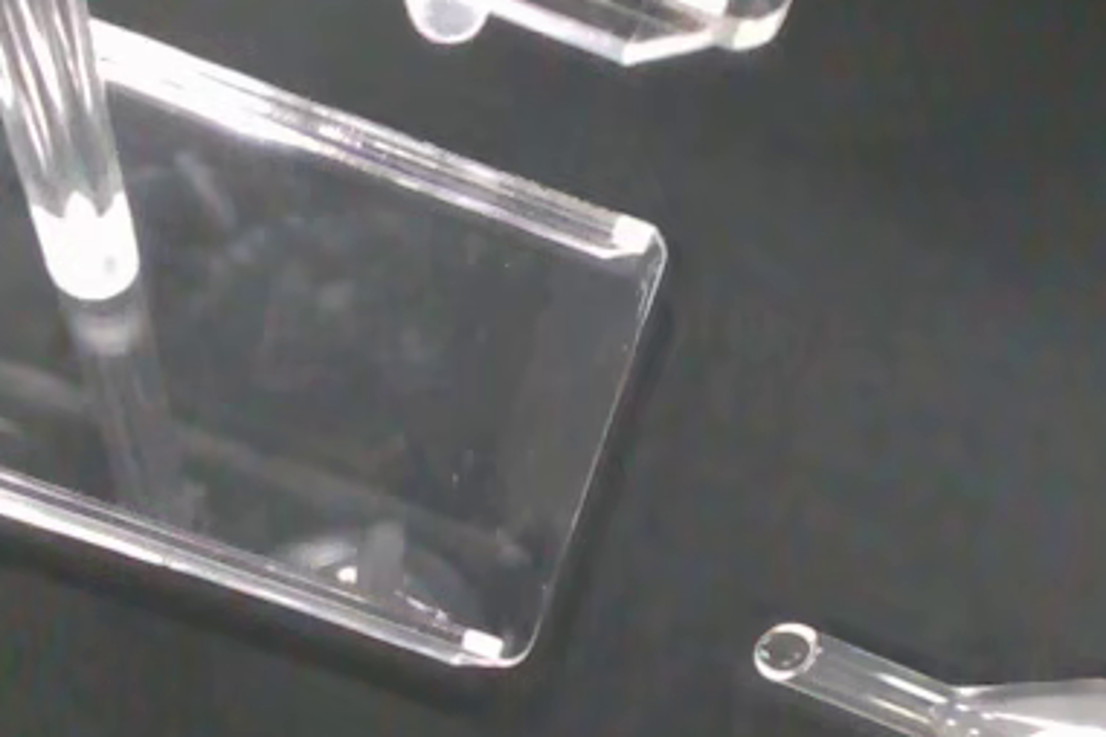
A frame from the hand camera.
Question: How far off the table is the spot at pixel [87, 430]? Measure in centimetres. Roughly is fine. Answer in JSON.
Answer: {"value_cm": 0}

